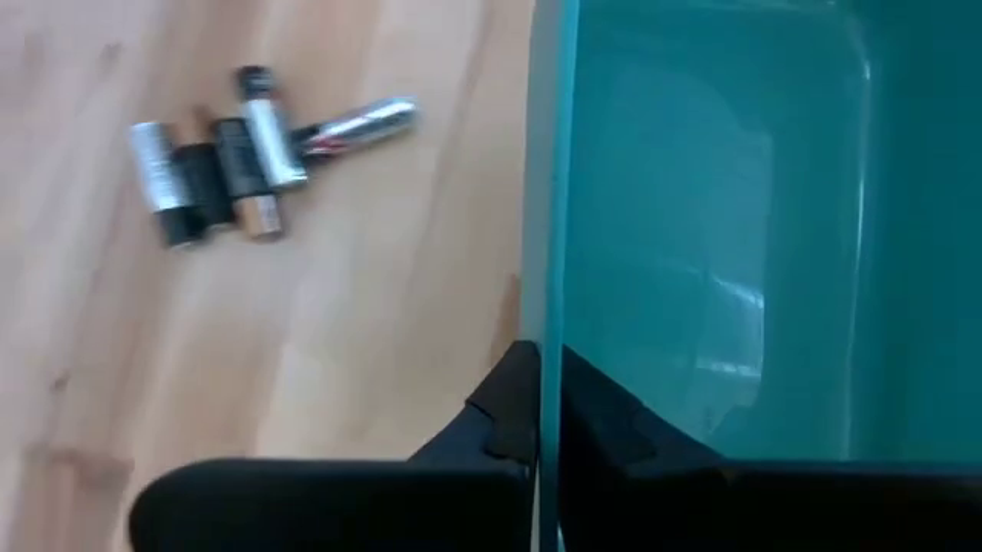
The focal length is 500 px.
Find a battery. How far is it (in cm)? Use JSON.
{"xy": [384, 120], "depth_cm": 20.5}
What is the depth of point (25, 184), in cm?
19.2
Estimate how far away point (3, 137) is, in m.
0.19
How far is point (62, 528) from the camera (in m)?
0.20
